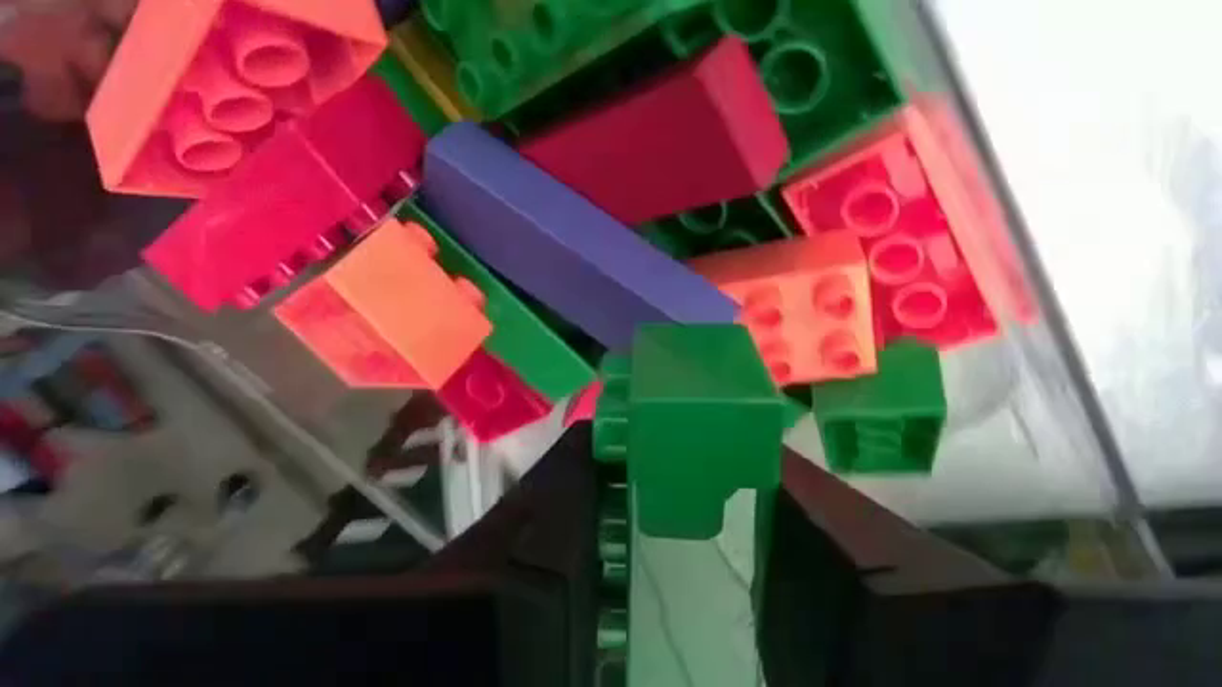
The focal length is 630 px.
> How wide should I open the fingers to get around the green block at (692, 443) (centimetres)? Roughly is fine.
It measures about 2 centimetres.
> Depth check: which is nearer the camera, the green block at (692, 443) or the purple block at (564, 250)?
The green block is in front.
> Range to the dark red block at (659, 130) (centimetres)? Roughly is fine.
Its depth is about 11 centimetres.
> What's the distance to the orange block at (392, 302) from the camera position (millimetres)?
I'd estimate 128 millimetres.
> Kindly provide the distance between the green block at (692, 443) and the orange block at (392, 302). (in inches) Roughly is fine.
approx 3 inches
